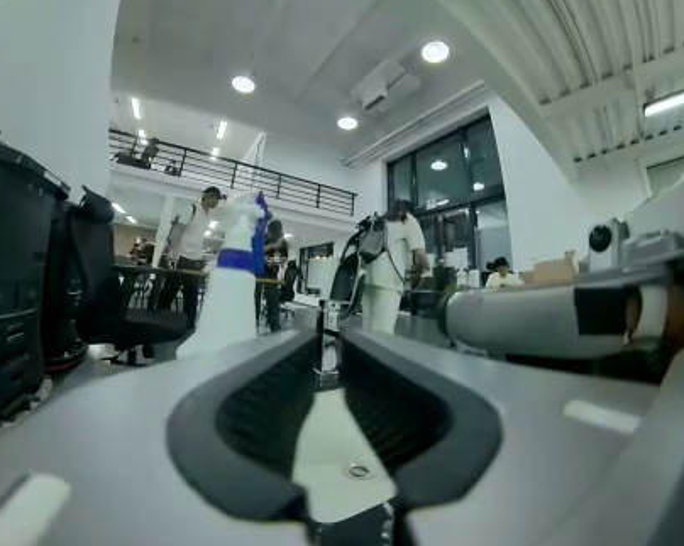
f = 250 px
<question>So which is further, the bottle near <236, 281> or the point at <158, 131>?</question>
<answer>the point at <158, 131></answer>
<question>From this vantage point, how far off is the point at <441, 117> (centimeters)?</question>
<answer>around 482.0 cm</answer>
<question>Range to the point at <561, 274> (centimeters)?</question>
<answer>around 329.6 cm</answer>
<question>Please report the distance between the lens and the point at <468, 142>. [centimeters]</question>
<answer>around 484.8 cm</answer>
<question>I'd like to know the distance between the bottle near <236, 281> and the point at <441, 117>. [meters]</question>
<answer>around 6.215 m</answer>
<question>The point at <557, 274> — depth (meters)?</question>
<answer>around 3.339 m</answer>
